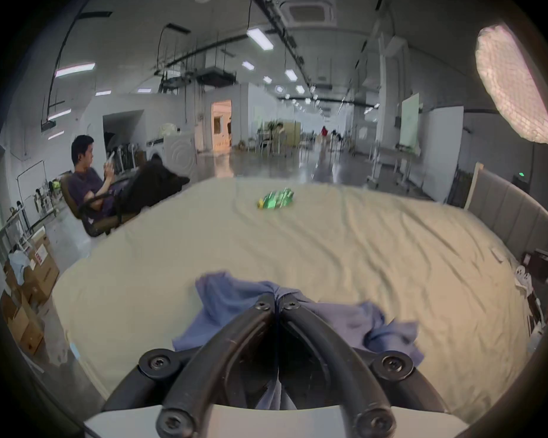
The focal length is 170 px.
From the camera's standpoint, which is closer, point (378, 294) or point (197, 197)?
point (378, 294)

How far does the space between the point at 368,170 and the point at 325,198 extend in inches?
159.29

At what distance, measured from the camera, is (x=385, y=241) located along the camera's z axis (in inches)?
18.13

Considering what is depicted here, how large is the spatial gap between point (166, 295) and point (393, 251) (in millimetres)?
603

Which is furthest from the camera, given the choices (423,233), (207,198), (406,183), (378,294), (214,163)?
(214,163)

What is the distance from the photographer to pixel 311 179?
3.02 m

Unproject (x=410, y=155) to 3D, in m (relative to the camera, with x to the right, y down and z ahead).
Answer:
(2.670, -1.266, 2.426)

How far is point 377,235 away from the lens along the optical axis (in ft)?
1.61

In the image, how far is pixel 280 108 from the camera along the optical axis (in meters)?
6.22

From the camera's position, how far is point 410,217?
0.60 metres

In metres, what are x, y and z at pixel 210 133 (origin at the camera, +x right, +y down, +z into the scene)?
(-2.750, -3.706, 6.358)

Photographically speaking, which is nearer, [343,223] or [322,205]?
[343,223]

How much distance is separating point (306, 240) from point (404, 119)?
4.70 meters

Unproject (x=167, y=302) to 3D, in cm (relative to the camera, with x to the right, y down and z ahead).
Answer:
(-21.9, 17.1, 27.3)

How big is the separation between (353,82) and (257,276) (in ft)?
26.76

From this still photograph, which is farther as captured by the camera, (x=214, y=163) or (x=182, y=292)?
(x=214, y=163)

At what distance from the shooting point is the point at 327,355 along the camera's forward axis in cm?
4.8

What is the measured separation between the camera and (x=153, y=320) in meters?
0.23

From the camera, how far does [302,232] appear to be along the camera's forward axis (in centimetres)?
51.1

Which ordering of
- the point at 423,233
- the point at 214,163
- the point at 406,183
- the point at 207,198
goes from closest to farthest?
the point at 423,233 → the point at 207,198 → the point at 406,183 → the point at 214,163

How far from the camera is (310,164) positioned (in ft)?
13.60

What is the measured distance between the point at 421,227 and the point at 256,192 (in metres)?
0.78

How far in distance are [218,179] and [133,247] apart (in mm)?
748
